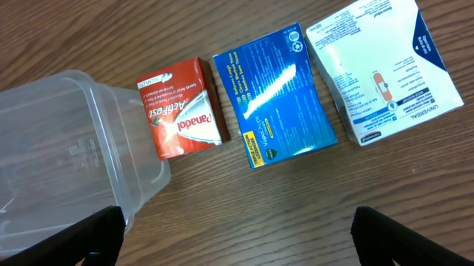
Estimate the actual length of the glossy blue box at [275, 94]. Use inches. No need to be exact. roughly 4in
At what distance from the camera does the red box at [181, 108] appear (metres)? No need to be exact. roughly 0.23m
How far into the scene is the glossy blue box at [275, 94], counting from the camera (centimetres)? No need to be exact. roughly 21cm
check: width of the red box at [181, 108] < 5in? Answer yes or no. yes
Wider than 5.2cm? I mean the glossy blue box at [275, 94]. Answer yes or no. yes
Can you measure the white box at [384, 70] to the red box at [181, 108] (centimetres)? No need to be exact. roughly 18cm
